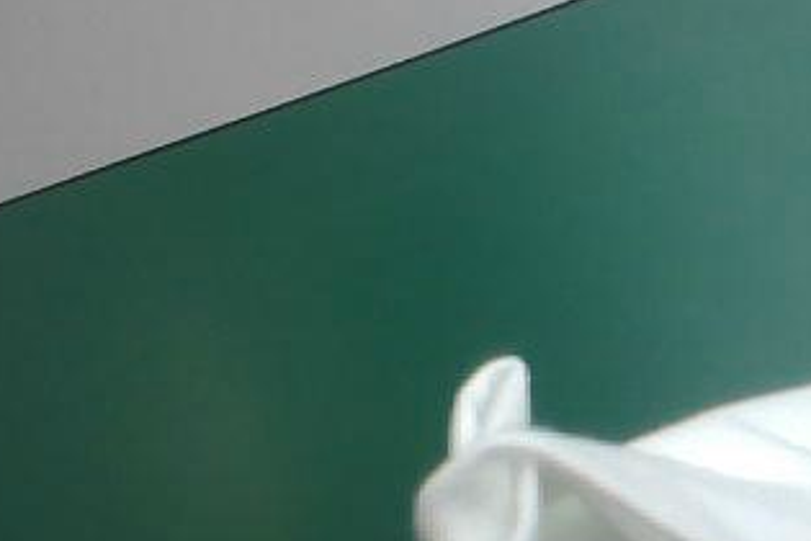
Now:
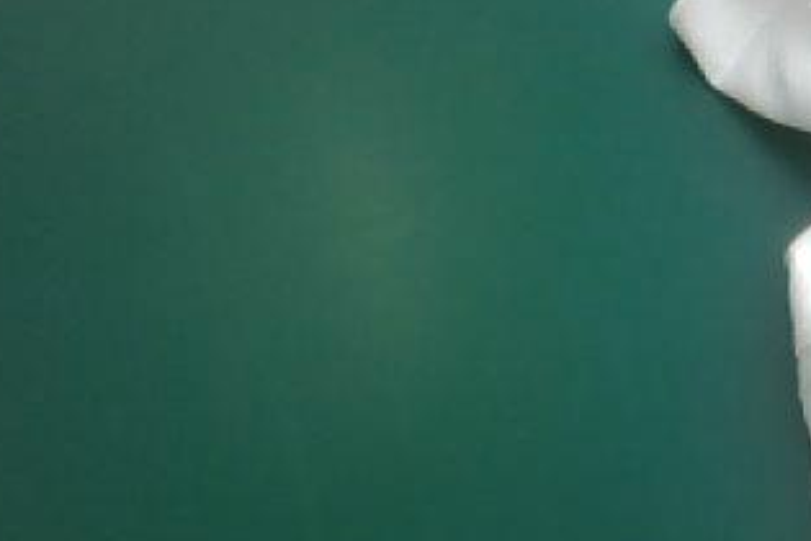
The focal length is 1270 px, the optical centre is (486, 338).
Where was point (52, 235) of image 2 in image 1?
out of view
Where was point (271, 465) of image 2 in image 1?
out of view
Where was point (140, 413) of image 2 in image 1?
out of view
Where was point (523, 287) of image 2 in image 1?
out of view
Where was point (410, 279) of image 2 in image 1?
out of view
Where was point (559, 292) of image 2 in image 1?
out of view
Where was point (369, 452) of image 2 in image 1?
out of view
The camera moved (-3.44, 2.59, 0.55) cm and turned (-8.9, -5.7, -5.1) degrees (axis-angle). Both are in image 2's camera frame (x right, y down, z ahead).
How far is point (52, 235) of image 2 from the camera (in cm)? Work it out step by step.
Same point in image 1: out of view, so can't triangulate
Depth by eye ≈ 49.5 cm
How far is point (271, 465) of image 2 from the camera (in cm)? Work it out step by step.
Same point in image 1: out of view, so can't triangulate
Depth by eye ≈ 43.4 cm
